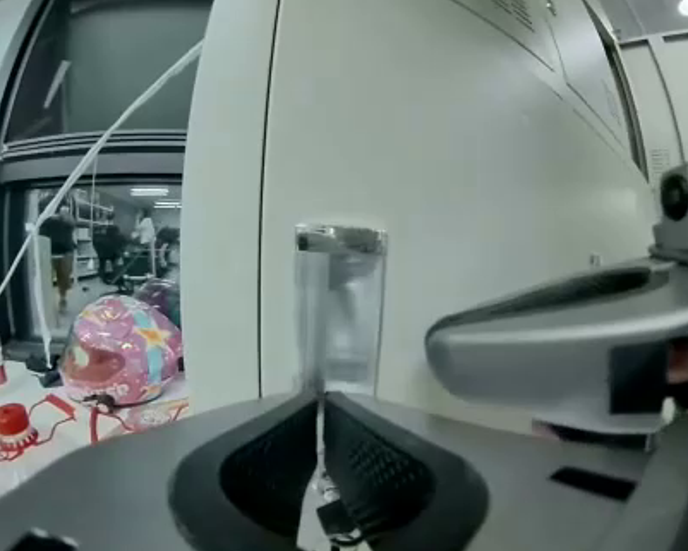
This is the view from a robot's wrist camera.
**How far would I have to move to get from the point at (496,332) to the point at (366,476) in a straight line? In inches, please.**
2.5 in

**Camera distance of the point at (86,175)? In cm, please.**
54.9 cm

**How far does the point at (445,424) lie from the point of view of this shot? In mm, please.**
76 mm

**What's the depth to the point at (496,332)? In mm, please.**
70 mm

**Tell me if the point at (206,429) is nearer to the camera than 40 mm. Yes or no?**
No

